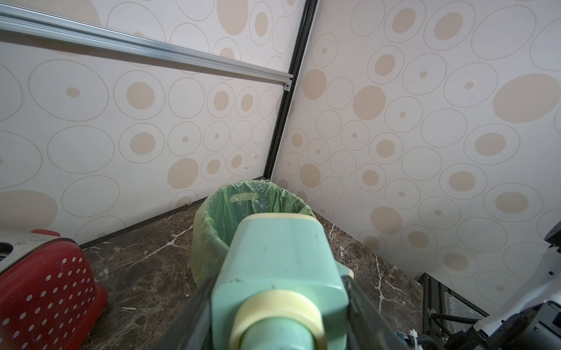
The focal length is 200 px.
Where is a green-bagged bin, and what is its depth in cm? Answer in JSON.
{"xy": [244, 198], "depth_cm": 40.7}
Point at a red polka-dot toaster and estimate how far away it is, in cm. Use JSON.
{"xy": [53, 300], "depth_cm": 25.8}
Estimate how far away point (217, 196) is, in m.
0.35
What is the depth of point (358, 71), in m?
0.68
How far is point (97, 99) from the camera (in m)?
0.40
